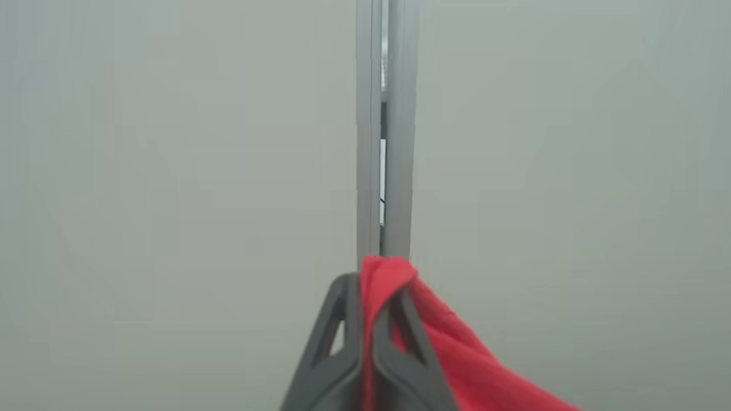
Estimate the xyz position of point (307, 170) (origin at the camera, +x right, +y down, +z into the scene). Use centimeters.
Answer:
(-7.2, -4.2, 62.9)

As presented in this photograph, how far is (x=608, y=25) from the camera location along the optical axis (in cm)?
67.8

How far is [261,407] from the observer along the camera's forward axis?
0.664 m

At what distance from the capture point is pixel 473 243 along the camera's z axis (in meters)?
0.695

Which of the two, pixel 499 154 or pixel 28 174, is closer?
pixel 28 174

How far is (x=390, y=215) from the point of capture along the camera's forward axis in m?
0.668

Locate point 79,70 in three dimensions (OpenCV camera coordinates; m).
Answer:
(-0.312, -0.147, 0.564)

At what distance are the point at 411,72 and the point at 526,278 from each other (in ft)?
1.084

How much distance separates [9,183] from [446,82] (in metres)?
0.524

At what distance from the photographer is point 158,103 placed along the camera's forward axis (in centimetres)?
58.5

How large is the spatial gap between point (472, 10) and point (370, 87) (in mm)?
161

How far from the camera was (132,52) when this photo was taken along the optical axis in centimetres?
57.2

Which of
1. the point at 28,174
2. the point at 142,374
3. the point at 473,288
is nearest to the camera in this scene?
the point at 28,174

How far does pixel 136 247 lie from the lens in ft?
1.977

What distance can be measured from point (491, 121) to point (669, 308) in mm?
426

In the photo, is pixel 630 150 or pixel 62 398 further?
pixel 630 150

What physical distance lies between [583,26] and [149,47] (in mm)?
536

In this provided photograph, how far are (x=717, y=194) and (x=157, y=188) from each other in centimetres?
79.2

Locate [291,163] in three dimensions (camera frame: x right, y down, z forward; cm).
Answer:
(-9.0, -5.0, 62.4)

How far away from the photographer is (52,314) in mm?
594

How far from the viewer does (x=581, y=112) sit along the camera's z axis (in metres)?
0.691

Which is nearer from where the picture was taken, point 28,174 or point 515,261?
point 28,174

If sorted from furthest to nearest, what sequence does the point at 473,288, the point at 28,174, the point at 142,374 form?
the point at 473,288
the point at 142,374
the point at 28,174
